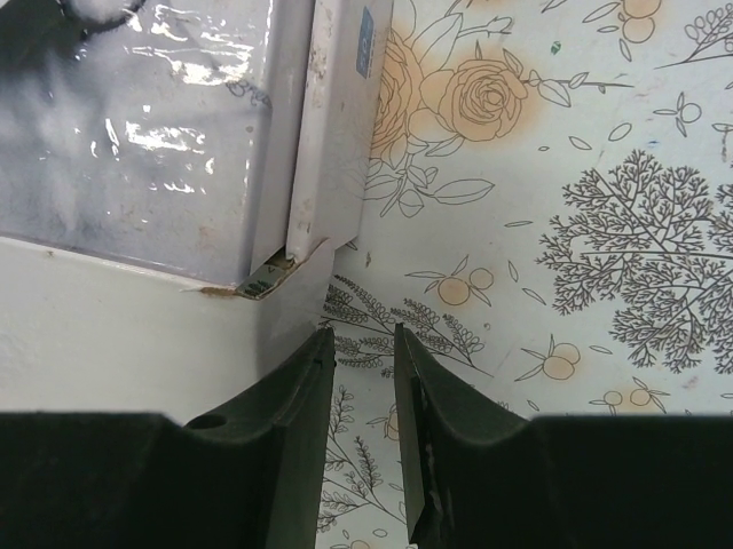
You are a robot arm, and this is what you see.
Give me the difference in range between the spot at pixel (333,500) and the spot at pixel (394,37), the first being farther. (Unit: meters) Answer in JSON.
Answer: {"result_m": 0.052}
How far off is the spot at pixel (61,57) from whoever took this picture in meters? Answer in JSON.
Answer: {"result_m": 0.082}
Is the spot at pixel (498,178) more remote from the camera than the spot at pixel (14,140)? Answer in JSON.
Answer: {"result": true}
depth from camera for the spot at pixel (416,151)
(Unit: meters) Answer in JSON.
Answer: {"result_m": 0.158}
How much distance lies between the spot at pixel (498,178) and the spot at pixel (416,151), point to point in meters? Answer in JSON.
Answer: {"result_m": 0.030}
please estimate depth for the spot at pixel (631,127)
(Unit: meters) Answer in JSON.
Answer: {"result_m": 0.142}
